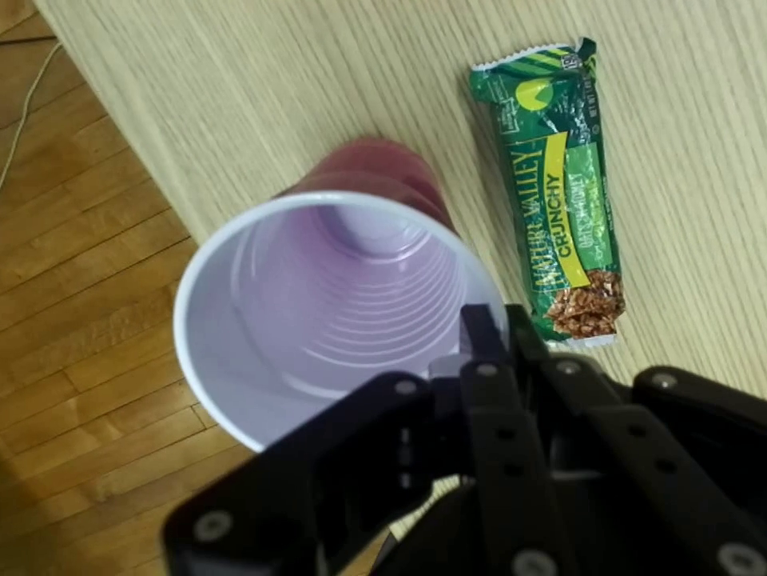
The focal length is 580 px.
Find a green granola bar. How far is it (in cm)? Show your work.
Location: (538, 85)
Endpoints: (531, 49), (563, 340)
Apparent size = √((563 − 531)² + (340 − 49)²) = 293 px
Physical size ≈ 12.7 cm
Distance from the camera = focal length × physical size / apparent size = 580 × 12.7 / 293 = 25.1 cm
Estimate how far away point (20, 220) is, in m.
1.01
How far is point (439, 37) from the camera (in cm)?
24.2
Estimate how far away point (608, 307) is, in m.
0.26
